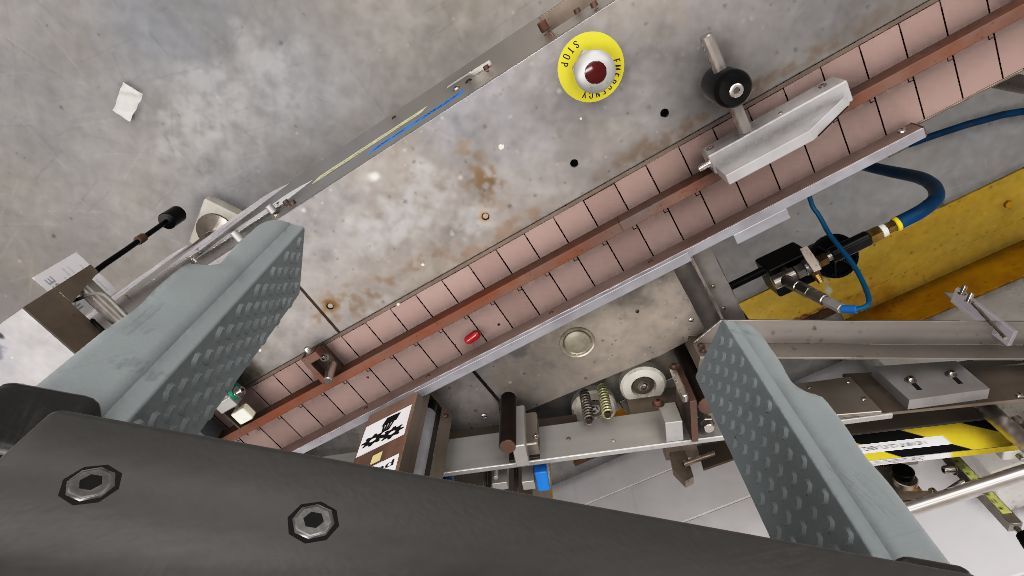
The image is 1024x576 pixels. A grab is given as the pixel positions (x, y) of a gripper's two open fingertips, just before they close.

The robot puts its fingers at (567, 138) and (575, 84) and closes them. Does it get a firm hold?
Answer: No

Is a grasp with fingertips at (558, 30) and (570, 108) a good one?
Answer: No

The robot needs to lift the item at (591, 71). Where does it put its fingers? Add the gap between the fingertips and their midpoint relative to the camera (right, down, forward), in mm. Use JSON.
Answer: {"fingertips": [[570, 91], [613, 43]], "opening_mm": 59, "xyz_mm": [78, -215, 558]}

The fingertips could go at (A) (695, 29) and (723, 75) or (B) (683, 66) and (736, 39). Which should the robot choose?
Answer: B

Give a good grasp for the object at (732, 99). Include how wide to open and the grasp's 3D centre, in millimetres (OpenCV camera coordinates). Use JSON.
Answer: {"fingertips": [[684, 81], [763, 61]], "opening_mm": 75, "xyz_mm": [203, -207, 547]}

